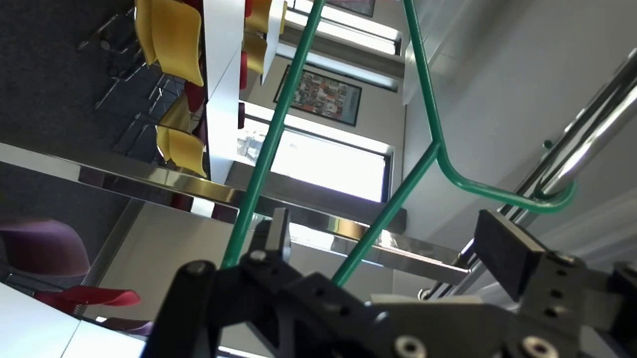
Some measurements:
Question: Does the spot at pixel column 371, row 208 appear closer to the camera than the spot at pixel column 384, row 37 in this picture?
Answer: Yes

Question: I want to know how far the spot at pixel column 287, row 25 is from the camera. Answer in feet. Tell me briefly.
Answer: Estimated at 18.2 ft.

Question: depth check: the spot at pixel column 467, row 114 vs the spot at pixel column 384, row 185, which is farther
Answer in a sentence.
Answer: The farther one is the spot at pixel column 384, row 185.

Question: Range to the spot at pixel column 59, row 61? Answer in feet. Tell me briefly.
Answer: Around 6.2 ft.

Question: Is distance camera to the spot at pixel column 179, row 176 smaller than 0.4 ft?
Answer: No

Question: Judging from the image, how far is the spot at pixel column 384, row 37 from the spot at pixel column 371, row 208? Answer in feet. Tell me briefly.
Answer: ~12.8 ft

Question: Calculate the distance from the spot at pixel column 467, row 114 to the spot at pixel column 384, row 185. Answer in feet. Tell me briefly.
Answer: approx 5.5 ft

